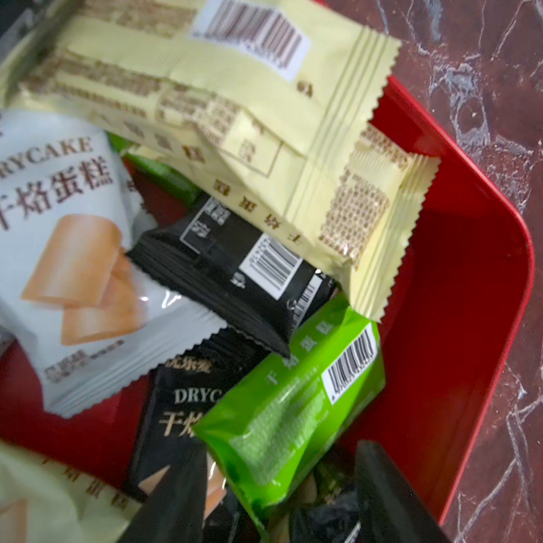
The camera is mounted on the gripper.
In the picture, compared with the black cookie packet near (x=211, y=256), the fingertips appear lower.
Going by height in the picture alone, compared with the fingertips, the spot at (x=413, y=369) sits higher.
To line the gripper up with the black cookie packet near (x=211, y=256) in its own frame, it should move 1 in to the left and 2 in up.
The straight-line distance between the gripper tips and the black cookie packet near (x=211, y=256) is 2 in.
